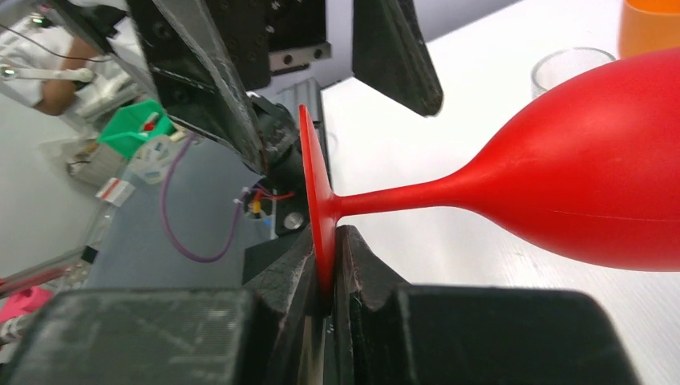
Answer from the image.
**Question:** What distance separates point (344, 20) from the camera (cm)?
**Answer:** 67.5 cm.

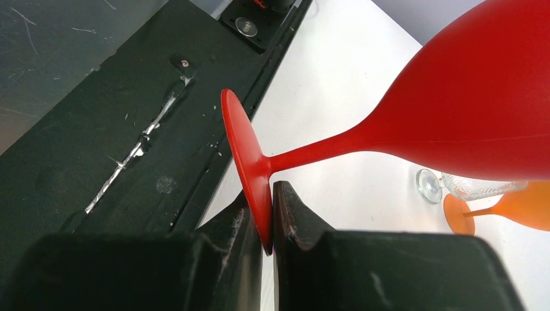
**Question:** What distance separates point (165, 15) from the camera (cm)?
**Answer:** 31.6 cm.

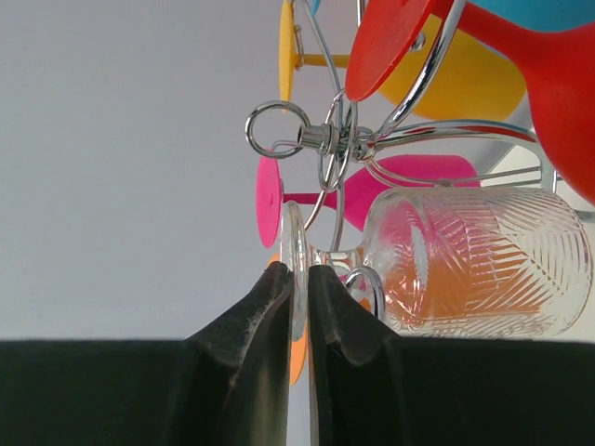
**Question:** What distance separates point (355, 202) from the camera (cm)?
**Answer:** 31.0 cm.

